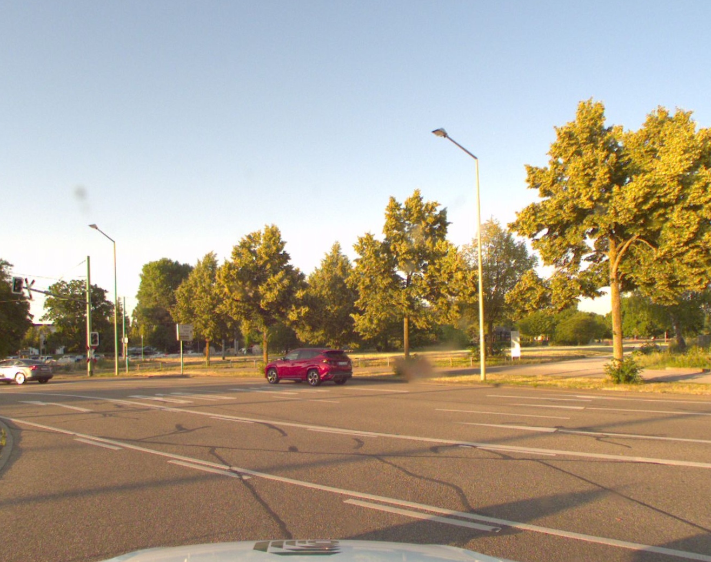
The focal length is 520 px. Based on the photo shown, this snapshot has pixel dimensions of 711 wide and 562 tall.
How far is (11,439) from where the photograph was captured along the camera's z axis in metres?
8.19

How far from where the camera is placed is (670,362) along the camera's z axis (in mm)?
27718

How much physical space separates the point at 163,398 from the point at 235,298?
49.3ft

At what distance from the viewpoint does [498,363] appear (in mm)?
32652

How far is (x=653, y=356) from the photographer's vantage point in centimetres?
3075

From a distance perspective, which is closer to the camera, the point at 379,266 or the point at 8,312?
the point at 379,266

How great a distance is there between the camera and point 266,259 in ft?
107

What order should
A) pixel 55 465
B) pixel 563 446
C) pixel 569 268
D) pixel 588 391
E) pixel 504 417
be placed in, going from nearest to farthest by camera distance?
1. pixel 55 465
2. pixel 563 446
3. pixel 504 417
4. pixel 588 391
5. pixel 569 268

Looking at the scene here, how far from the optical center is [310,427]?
9952 millimetres

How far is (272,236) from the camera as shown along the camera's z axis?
33.5 m

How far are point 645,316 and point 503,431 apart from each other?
4556 cm

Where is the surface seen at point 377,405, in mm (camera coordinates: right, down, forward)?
(510, 3308, 13893)

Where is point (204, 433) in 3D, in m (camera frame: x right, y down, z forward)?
(-2.80, 2.75, 9.12)

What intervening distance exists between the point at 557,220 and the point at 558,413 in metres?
10.1

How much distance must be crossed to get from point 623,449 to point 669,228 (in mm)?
12221

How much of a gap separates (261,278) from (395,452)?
85.9 feet

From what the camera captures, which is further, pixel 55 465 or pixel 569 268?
pixel 569 268

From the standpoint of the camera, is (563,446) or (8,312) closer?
(563,446)

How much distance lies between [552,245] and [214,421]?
15.3m

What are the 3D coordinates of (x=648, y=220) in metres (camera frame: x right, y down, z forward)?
(9.24, -1.78, 18.61)

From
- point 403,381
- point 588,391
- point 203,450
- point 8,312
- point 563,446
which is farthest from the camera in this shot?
point 8,312

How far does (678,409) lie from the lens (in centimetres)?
1346

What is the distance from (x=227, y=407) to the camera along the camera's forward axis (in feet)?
44.3
